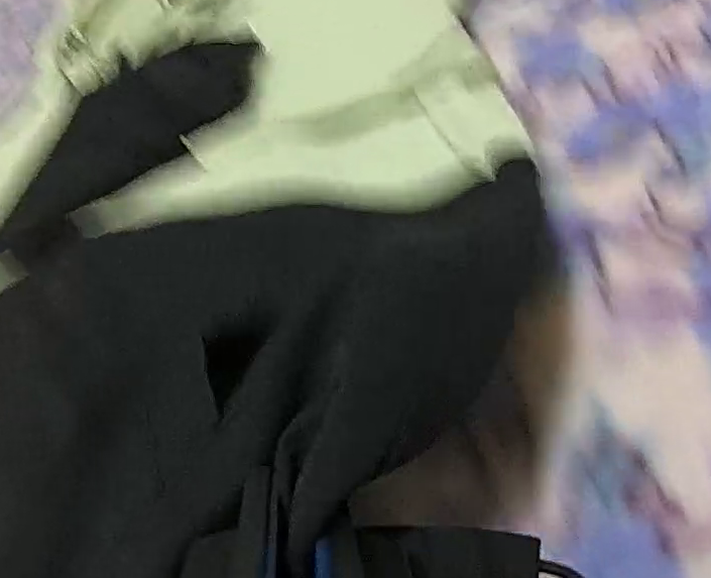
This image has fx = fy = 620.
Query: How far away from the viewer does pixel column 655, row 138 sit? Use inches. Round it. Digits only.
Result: 9
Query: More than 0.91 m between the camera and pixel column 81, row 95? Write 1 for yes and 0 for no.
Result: 0
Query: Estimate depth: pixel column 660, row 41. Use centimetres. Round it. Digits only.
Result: 26
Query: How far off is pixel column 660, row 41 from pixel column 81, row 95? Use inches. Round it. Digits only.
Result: 17
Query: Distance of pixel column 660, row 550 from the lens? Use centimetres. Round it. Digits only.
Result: 13
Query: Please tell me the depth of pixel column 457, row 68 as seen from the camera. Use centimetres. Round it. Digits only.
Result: 29
